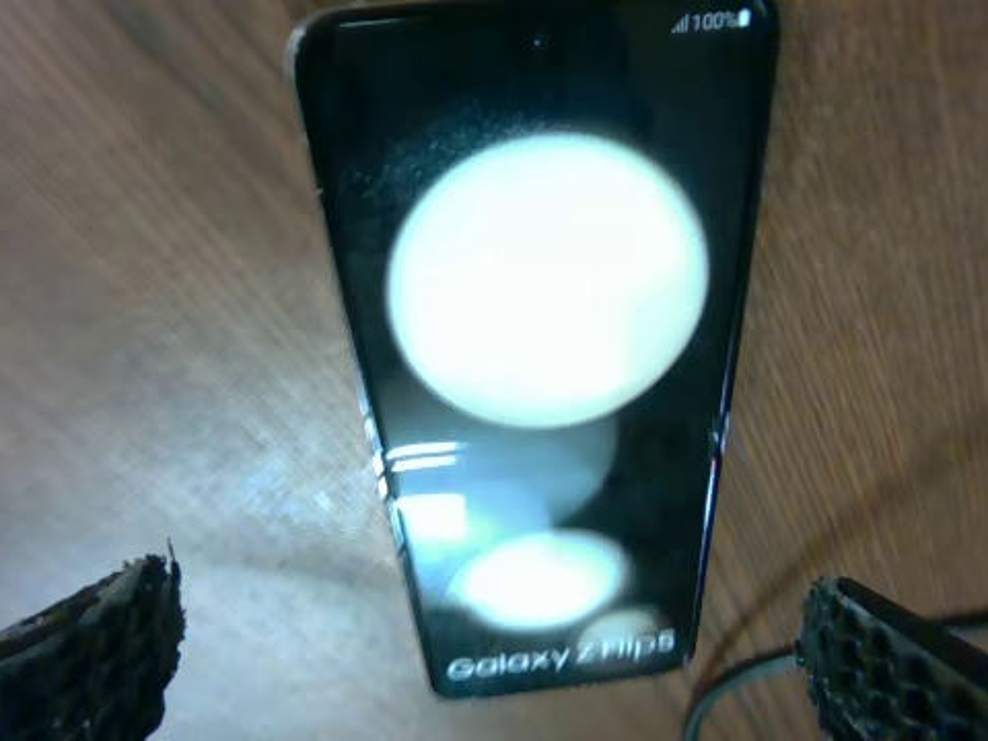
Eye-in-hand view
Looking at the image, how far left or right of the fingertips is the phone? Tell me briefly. Approximately 0.2 in to the right.
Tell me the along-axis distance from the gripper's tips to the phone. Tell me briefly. 1.6 in.
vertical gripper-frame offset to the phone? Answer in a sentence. The phone is 2.4 in up.
